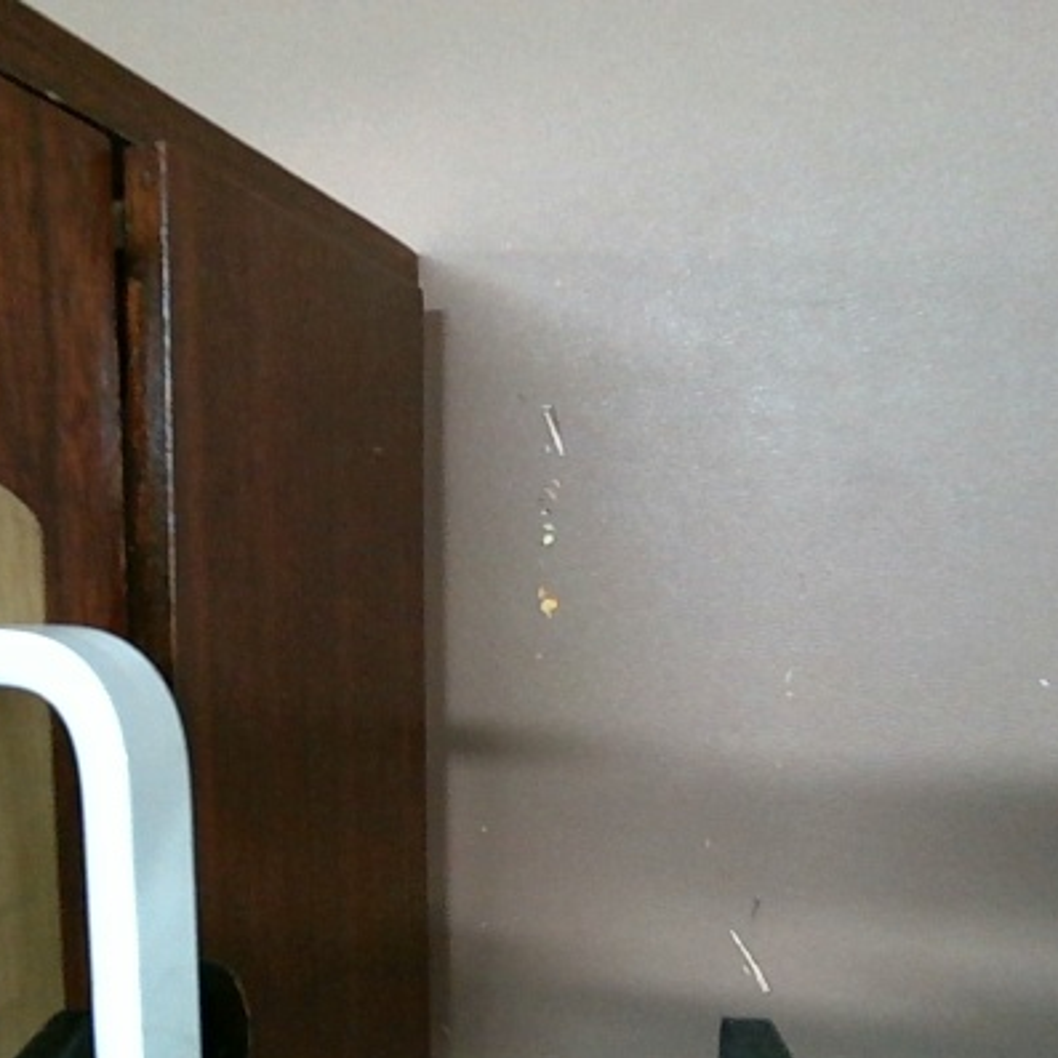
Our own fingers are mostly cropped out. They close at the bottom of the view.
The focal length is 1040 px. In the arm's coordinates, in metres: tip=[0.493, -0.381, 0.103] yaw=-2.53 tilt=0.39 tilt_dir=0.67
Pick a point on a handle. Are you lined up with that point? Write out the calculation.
Handle: pixel (105, 691)
Spot straight below the gripper: (607, 844)
Error right in the image ≈ -0.022 m
Error up in the image ≈ 0.062 m
Image right, in the arm's axes = (cos(yaw), sin(yaw)) = (cos(-2.53), sin(-2.53)) = (-0.819, -0.574)
Image up, in the arm's axes = (-sin(yaw), cos(yaw)) = (0.574, -0.819)
Move = error right × image right + error up × image up = -0.022 × (-0.819, -0.574) + 0.062 × (0.574, -0.819) = (0.054, -0.038) m
Target = tip + move = (0.493, -0.381) + (0.054, -0.038) = (0.547, -0.419) m
Length of the move = √(0.054² + (-0.038)²) = 0.066 m
Lined up (within 0.02 m)? 0.066 ≥ 0.02, so no
